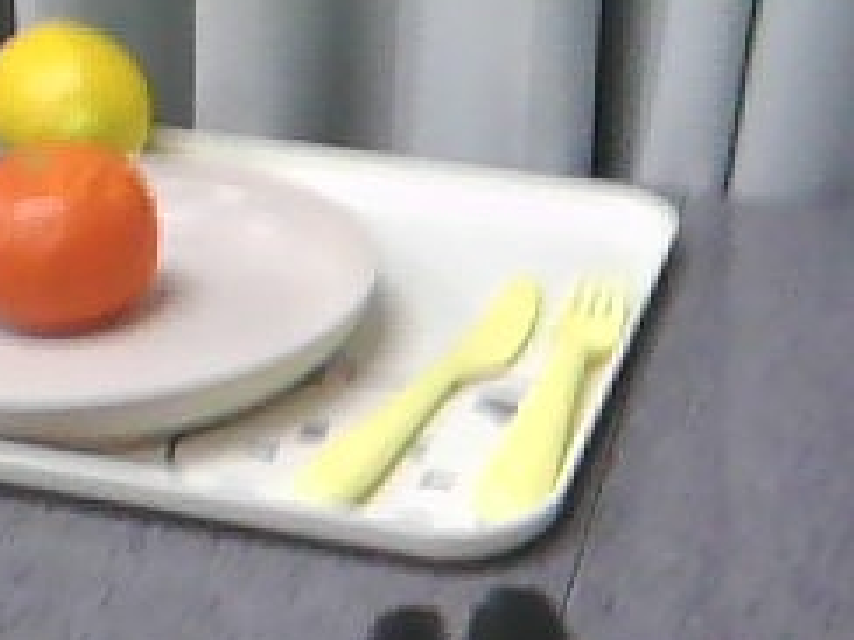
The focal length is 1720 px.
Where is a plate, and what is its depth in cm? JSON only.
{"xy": [264, 281], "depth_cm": 65.1}
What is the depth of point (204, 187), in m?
0.716
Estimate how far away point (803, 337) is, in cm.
62.3
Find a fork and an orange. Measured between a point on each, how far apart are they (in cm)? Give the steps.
Fork: at (589, 323), depth ~ 60.9 cm
Orange: at (54, 229), depth ~ 57.3 cm
Gap in the image plane ~ 18.4 cm
Depth gap = 60.9 - 57.3 = 3.6 cm
Distance = sqrt(gap in the image plane**2 + depth gap**2) = sqrt(18.4**2 + 3.6**2) = 18.7 cm
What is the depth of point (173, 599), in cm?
47.0
